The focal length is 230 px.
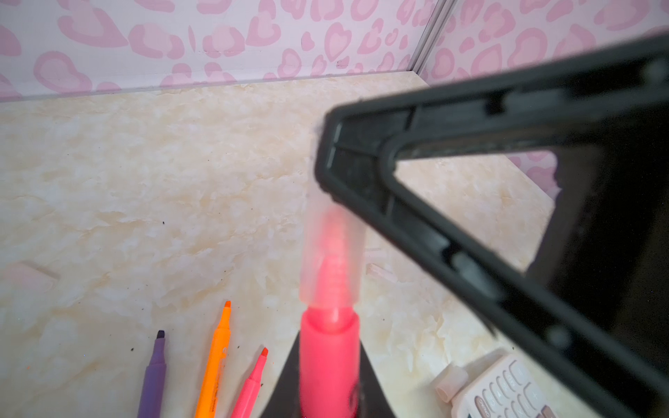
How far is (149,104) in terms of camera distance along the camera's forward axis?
37.8 centimetres

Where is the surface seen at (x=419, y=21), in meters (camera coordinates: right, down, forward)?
(0.248, -0.461, 0.617)

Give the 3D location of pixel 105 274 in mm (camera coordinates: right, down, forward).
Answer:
(-224, 63, 239)

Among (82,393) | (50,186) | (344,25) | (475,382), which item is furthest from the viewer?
(344,25)

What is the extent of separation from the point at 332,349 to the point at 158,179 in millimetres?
341

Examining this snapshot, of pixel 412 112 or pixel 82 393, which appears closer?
pixel 412 112

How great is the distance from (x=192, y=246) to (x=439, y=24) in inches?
30.04

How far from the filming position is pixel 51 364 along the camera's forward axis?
195mm

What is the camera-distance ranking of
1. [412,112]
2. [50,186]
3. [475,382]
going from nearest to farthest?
[412,112], [475,382], [50,186]

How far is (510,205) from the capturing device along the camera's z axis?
449 mm

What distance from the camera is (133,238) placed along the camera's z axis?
263mm

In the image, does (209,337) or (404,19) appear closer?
(209,337)

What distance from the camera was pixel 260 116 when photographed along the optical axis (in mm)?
423

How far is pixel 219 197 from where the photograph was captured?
1.036ft

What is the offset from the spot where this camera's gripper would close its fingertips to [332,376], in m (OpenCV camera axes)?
(0.003, -0.011, -0.035)

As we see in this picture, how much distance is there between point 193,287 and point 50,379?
11.5cm

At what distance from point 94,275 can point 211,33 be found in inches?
15.55

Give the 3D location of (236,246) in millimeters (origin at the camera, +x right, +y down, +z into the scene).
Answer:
(-108, 43, 285)

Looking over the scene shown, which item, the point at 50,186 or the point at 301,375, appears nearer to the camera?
the point at 301,375

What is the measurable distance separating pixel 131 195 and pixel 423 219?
358mm

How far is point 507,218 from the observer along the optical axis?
0.427 m

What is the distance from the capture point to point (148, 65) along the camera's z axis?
40.1 cm

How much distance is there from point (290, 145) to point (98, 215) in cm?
26.3

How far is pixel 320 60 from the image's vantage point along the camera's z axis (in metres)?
0.557

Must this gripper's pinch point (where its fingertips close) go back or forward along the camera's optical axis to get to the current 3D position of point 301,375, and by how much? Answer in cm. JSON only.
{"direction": "back", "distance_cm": 3.2}

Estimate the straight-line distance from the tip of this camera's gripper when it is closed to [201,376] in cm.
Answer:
18.8

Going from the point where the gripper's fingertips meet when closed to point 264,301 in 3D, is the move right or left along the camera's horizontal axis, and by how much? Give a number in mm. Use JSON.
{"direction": "left", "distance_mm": 67}
